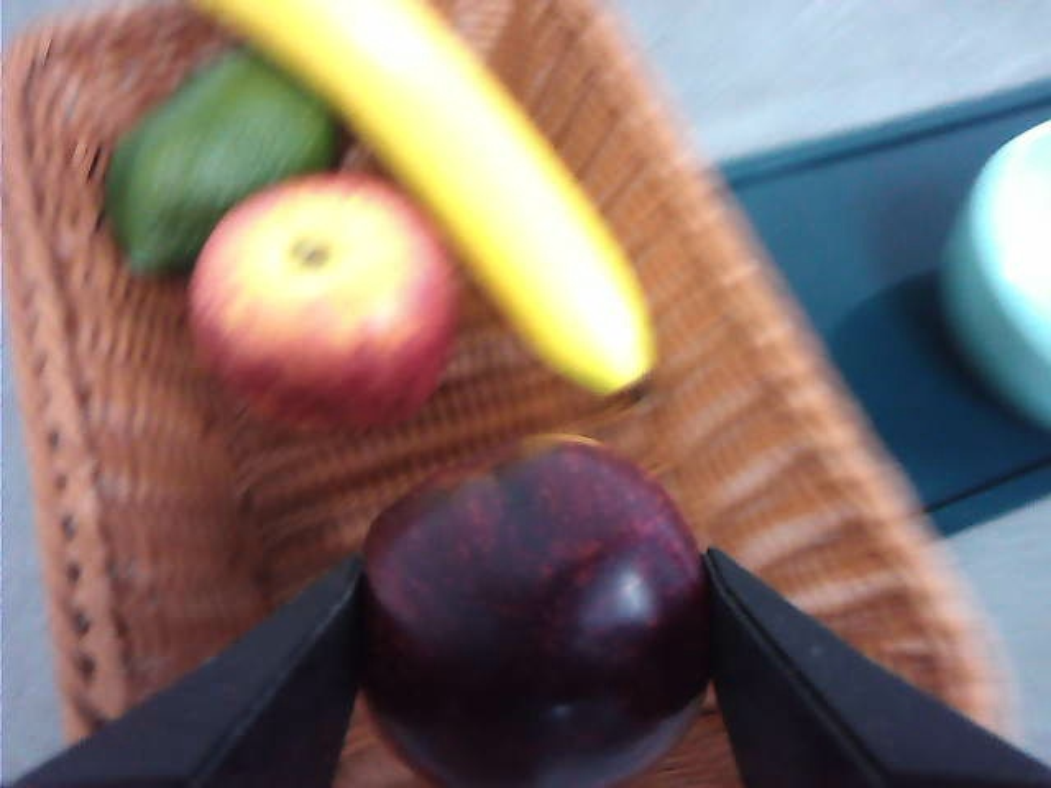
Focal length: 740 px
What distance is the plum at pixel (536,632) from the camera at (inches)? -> 4in.
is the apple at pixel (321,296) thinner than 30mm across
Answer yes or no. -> No.
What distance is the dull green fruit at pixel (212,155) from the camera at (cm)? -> 21cm.
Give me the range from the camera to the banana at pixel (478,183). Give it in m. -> 0.22m.
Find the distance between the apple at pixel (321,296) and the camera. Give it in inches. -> 7in.
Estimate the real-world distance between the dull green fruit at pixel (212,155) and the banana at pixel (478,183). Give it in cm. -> 8cm.
